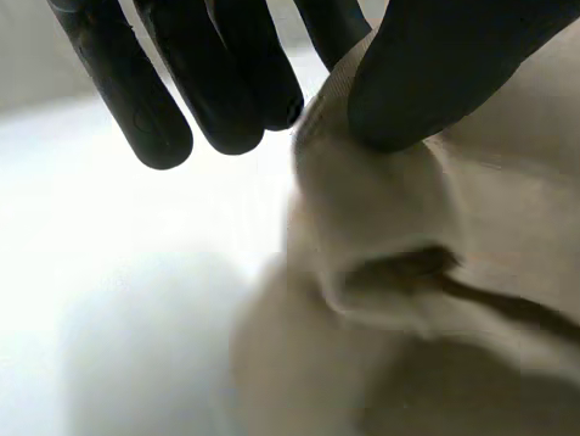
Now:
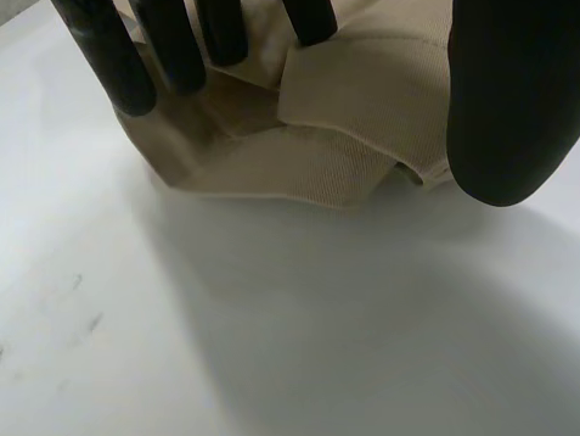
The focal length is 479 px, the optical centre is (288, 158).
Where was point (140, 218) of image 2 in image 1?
out of view
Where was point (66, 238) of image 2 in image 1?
out of view
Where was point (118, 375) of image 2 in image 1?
out of view
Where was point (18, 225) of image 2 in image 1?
out of view
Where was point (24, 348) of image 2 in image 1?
out of view
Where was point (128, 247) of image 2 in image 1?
out of view
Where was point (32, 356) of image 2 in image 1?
out of view
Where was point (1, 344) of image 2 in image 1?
out of view
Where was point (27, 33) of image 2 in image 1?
out of view
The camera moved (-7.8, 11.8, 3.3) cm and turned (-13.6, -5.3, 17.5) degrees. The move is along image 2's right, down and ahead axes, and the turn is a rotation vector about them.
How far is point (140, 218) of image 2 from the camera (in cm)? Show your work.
In image 1: out of view, so can't triangulate
Depth ~ 18.0 cm
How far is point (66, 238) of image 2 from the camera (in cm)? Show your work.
In image 1: out of view, so can't triangulate
Depth ~ 19.1 cm
